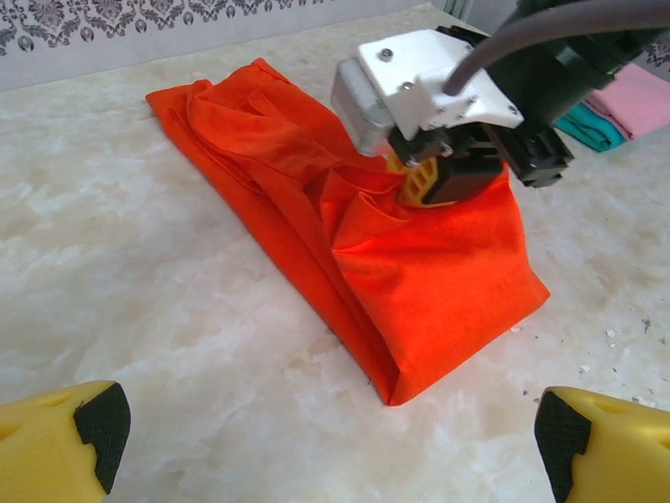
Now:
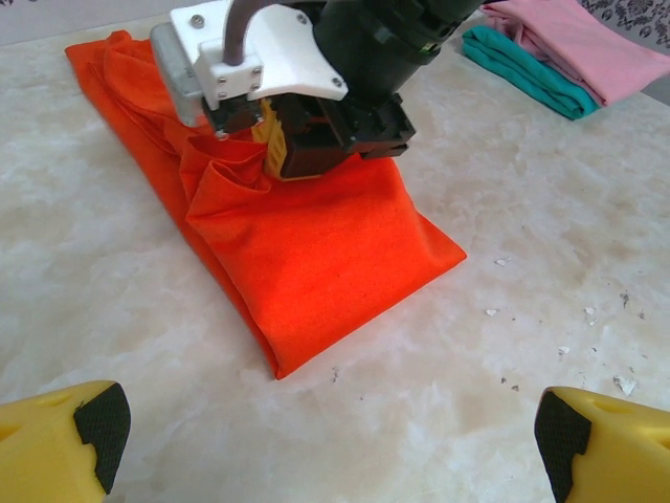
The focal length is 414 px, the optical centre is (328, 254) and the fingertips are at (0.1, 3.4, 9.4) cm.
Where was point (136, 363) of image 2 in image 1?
[194, 357]
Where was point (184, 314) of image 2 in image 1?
[236, 317]
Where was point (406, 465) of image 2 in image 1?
[433, 463]
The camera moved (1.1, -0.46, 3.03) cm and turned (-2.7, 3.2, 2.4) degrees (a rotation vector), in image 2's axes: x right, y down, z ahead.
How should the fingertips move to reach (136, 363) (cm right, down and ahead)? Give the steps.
In image 1: (194, 357)
Lens distortion: small
Without the rotation = (194, 357) rotated by (2.7, -3.2, -2.4) degrees = (174, 344)
Disparity in x = 174 - 136 = 38 px
Pixels from centre = 174 - 328 = -154 px
Depth = (focal length × move right - pixels from centre × move ahead) / disparity = (414 × 1.1 - (-154) × 3.03) / 38 = (455.4 - (-466.62)) / 38 = 922.02 / 38 = 24.3 cm
Right of the camera = (x - centre x) × depth / focal length = (136 - 328) × 24.3 / 414 = -11.3 cm
Down from the camera = (y - centre y) × depth / focal length = (363 - 254) × 24.3 / 414 = 6.4 cm
From the fingertips = (right, down, depth) - fingertips = (-11.3, 6.4, 24.3) - (0.1, 3.4, 9.4) = (-11.4, 3.0, 14.9) cm
Would the fingertips close on that exact spot? no
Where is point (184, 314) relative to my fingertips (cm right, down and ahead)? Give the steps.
In image 1: (236, 317)
Lens distortion: small
Without the rotation = (236, 317) rotated by (2.7, -3.2, -2.4) degrees = (214, 302)
Disparity in x = 214 - 184 = 30 px
Pixels from centre = 214 - 328 = -114 px
Depth = (focal length × move right - pixels from centre × move ahead) / disparity = (414 × 1.1 - (-114) × 3.03) / 30 = (455.4 - (-345.42)) / 30 = 800.82 / 30 = 26.7 cm
Right of the camera = (x - centre x) × depth / focal length = (184 - 328) × 26.7 / 414 = -9.3 cm
Down from the camera = (y - centre y) × depth / focal length = (314 - 254) × 26.7 / 414 = 3.9 cm
From the fingertips = (right, down, depth) - fingertips = (-9.3, 3.9, 26.7) - (0.1, 3.4, 9.4) = (-9.4, 0.5, 17.3) cm
Would the fingertips close on that exact spot? no
